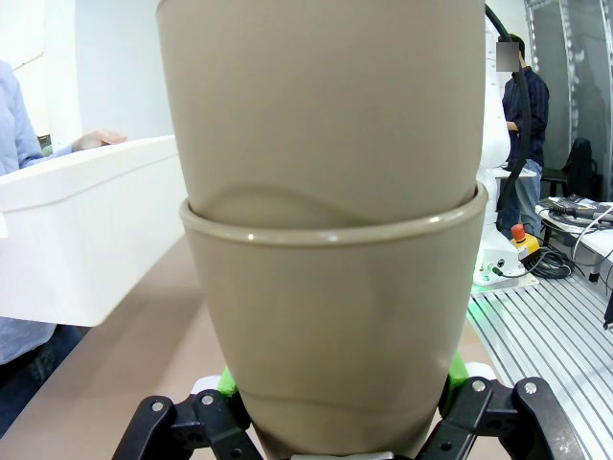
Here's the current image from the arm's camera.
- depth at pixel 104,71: 1739 mm
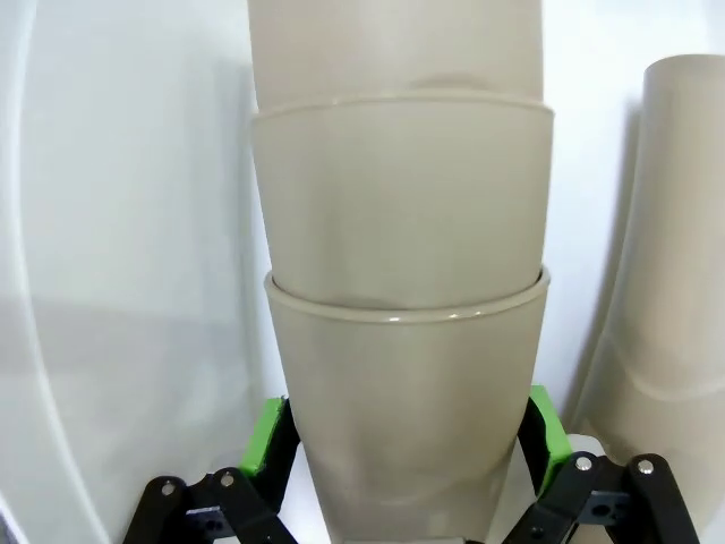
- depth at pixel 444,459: 90 mm
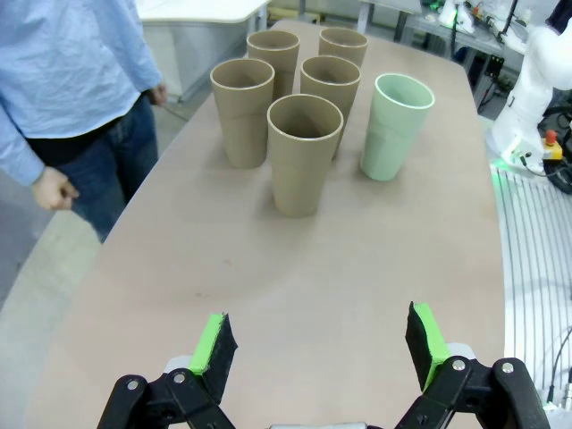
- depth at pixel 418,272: 430 mm
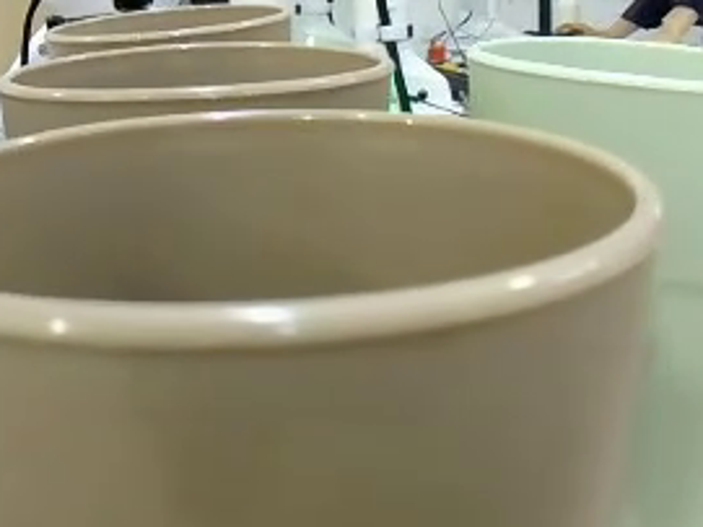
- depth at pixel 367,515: 63 mm
